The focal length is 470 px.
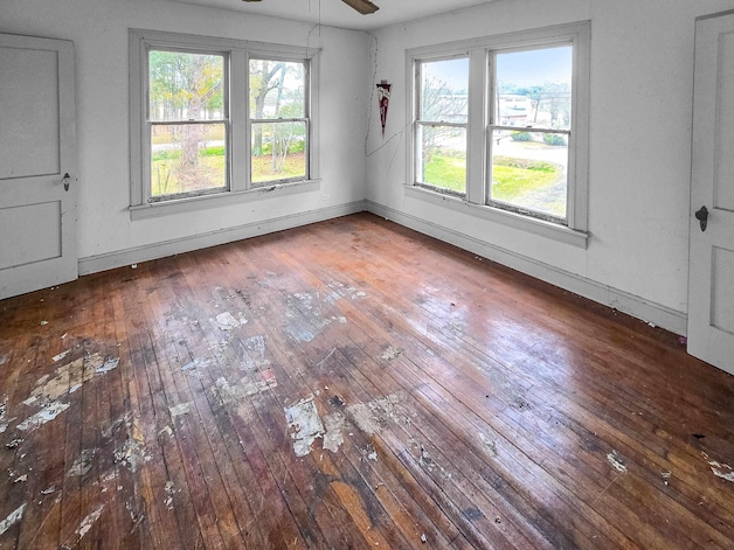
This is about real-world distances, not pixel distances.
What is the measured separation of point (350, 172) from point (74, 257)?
3733mm

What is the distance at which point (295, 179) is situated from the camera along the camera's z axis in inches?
247

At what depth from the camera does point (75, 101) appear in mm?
4199

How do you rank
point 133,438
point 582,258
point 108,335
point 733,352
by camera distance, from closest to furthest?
1. point 133,438
2. point 733,352
3. point 108,335
4. point 582,258

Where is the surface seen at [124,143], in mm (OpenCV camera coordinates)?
(-2409, -1312, 4664)

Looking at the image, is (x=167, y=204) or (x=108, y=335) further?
(x=167, y=204)

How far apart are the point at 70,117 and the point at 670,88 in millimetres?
4782

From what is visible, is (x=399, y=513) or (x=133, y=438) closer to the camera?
(x=399, y=513)

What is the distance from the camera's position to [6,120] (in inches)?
150

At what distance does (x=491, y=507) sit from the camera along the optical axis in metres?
1.94

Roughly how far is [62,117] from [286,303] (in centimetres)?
253

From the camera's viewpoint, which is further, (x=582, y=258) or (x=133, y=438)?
(x=582, y=258)

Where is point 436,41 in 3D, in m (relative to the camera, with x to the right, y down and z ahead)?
(0.80, -2.68, 5.39)

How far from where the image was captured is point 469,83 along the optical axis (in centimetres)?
505

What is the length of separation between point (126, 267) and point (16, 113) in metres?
1.65

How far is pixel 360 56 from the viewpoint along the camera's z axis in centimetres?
650

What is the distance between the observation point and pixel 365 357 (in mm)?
3160

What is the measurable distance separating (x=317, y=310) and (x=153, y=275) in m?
1.90

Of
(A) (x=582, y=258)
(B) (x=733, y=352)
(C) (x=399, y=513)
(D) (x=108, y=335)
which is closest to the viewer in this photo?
(C) (x=399, y=513)

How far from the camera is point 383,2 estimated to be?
4.72 m

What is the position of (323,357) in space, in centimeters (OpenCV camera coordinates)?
(-30, 56, 316)

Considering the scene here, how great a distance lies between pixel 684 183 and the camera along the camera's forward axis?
3.25 metres

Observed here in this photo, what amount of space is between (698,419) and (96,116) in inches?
206
